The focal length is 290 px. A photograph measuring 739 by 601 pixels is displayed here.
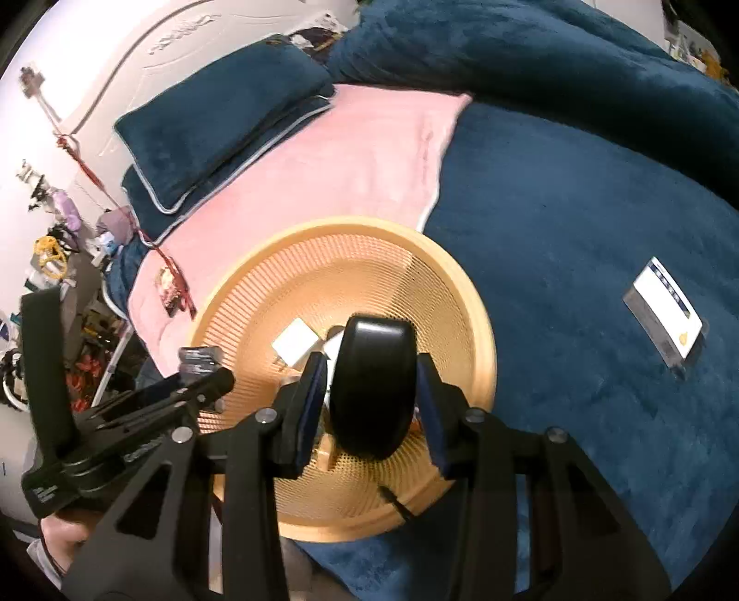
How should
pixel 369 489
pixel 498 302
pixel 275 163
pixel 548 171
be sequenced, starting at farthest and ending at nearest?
1. pixel 275 163
2. pixel 548 171
3. pixel 498 302
4. pixel 369 489

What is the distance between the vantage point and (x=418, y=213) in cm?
36.9

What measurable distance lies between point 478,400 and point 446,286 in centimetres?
9.2

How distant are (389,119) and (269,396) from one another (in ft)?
1.929

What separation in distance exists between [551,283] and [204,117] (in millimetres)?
804

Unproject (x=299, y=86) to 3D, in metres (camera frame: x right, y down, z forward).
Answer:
(-0.184, -0.582, 0.620)

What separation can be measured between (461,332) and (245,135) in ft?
2.319

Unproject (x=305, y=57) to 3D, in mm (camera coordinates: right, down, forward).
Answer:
(-184, -731, 630)

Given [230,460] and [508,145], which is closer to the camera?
[230,460]

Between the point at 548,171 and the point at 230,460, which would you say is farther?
the point at 548,171

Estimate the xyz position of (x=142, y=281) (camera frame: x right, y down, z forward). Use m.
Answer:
(-0.547, -0.032, 0.536)

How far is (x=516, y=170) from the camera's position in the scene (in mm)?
364

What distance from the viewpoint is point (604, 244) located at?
0.846 feet

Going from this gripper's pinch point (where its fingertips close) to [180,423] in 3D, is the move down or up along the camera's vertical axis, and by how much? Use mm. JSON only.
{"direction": "down", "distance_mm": 28}

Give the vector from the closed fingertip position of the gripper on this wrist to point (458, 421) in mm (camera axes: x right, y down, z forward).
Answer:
(27, 1, -53)

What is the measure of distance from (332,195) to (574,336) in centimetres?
40.6

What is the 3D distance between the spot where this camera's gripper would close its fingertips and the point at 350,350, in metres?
0.018

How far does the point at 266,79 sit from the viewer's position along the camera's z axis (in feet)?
1.890

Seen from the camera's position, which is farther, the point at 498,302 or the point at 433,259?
the point at 498,302

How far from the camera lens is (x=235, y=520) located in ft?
0.133

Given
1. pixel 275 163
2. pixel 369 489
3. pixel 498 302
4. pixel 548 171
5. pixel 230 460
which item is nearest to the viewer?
pixel 230 460

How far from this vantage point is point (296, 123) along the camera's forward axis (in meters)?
0.654

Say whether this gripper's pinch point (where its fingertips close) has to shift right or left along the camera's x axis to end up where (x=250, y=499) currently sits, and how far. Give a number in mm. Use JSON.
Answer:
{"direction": "left", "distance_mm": 26}

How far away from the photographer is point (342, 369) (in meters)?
0.118

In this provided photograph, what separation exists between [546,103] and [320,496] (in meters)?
0.709

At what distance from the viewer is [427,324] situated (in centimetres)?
26.8

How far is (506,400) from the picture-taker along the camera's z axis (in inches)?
8.86
